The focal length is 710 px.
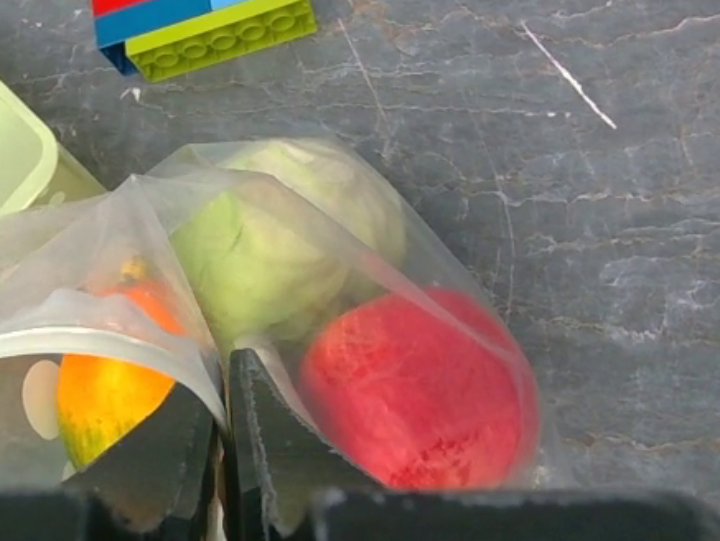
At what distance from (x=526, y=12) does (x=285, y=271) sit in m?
0.194

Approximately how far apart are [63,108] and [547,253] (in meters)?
0.269

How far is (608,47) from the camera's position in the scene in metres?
0.356

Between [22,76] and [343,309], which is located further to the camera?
[22,76]

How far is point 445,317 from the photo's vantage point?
26.0 cm

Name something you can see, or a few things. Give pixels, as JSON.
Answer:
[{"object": "stiffer zipper", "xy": [32, 340]}]

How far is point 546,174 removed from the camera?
347 mm

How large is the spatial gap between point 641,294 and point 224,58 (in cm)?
23.2

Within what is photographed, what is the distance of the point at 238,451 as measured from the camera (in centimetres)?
8.9

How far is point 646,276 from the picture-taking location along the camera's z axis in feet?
1.090

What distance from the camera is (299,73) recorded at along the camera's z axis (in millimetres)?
372

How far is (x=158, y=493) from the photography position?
73 mm

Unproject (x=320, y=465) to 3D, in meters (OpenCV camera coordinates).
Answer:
(-0.005, 0.023, 0.085)

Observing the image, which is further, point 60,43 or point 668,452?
point 60,43

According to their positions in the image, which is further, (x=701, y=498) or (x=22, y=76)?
(x=22, y=76)

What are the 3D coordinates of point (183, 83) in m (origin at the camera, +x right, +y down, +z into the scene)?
(-0.096, -0.102, 0.379)

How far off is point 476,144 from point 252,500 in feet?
0.980

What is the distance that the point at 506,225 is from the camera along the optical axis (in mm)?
344
